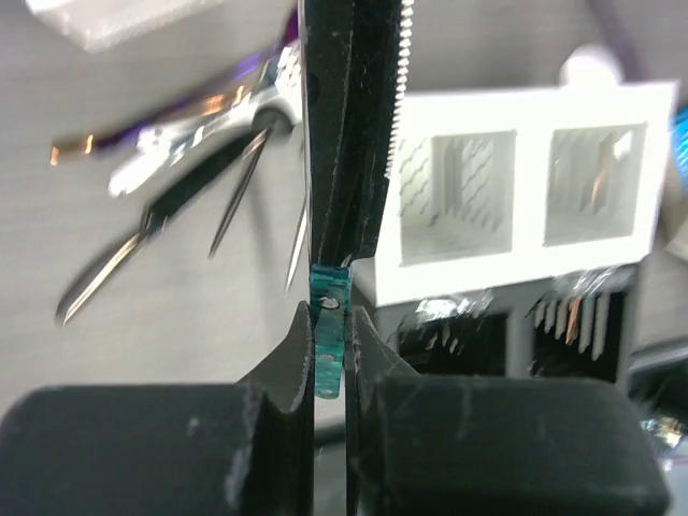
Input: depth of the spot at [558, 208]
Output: It's 0.330 m away.
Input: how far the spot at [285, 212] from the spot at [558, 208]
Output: About 0.215 m.
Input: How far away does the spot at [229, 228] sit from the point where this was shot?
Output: The camera is 0.330 m from the spot at [229, 228].
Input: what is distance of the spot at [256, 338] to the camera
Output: Approximately 0.358 m.
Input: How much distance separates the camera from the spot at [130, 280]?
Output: The camera is 0.321 m from the spot at [130, 280].
